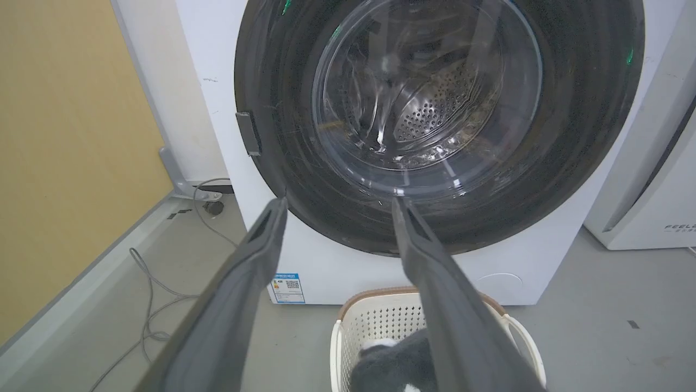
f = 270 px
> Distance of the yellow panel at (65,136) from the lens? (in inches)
25.6
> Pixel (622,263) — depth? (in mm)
684
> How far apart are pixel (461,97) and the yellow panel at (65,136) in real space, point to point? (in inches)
36.8
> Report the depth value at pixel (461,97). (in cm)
39.5
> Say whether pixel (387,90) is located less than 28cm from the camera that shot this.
no
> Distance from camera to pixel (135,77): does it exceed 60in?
no
